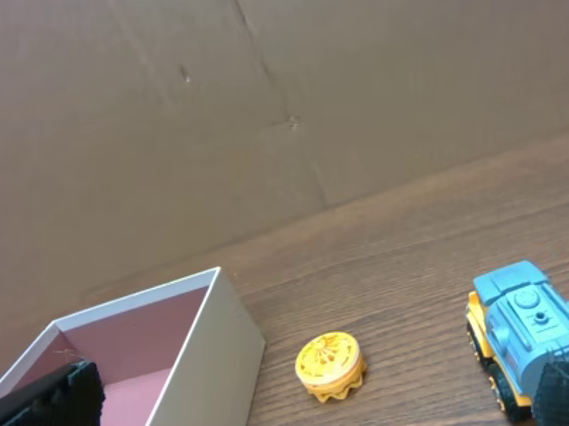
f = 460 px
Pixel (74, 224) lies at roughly 0.709 metres from the camera.
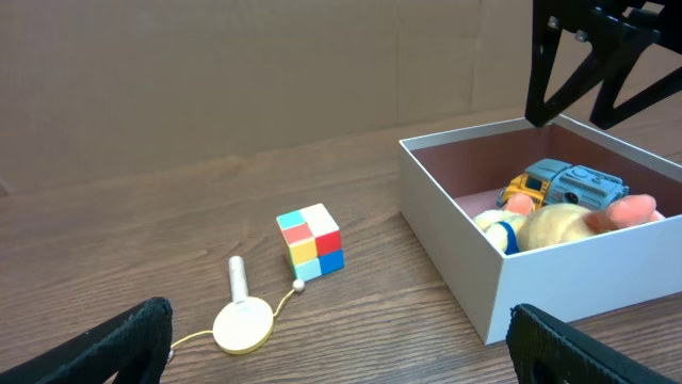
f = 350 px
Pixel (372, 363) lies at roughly 0.261 metres from the camera.
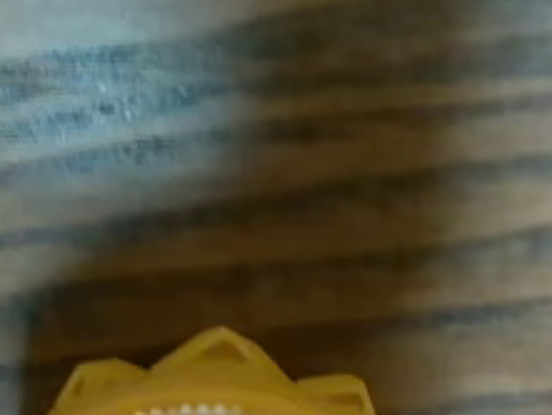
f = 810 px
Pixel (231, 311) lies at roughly 0.093 metres from the camera.
